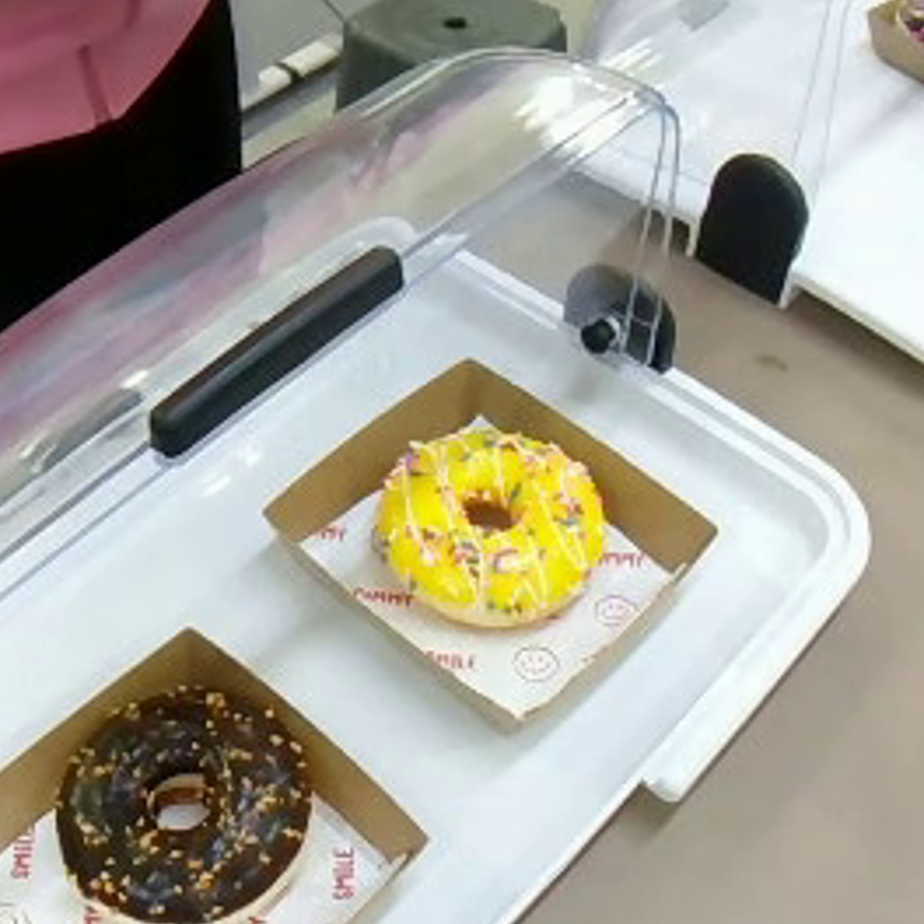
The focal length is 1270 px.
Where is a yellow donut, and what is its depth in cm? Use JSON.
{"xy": [491, 519], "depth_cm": 52.0}
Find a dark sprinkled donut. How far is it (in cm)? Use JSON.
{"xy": [190, 747], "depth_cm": 46.3}
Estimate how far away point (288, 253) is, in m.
0.372
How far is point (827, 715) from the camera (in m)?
0.491
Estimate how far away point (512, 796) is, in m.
0.470
